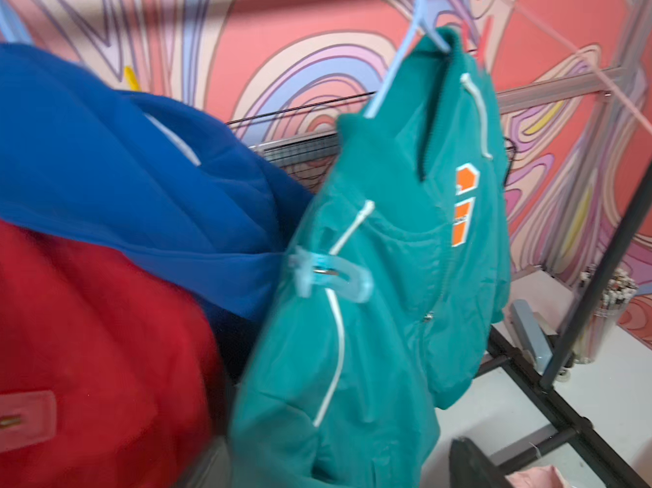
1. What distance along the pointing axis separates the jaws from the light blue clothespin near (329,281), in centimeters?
6.9 cm
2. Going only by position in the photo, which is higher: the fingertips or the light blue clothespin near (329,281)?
The light blue clothespin near (329,281)
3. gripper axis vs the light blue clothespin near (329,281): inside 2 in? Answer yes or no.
Yes
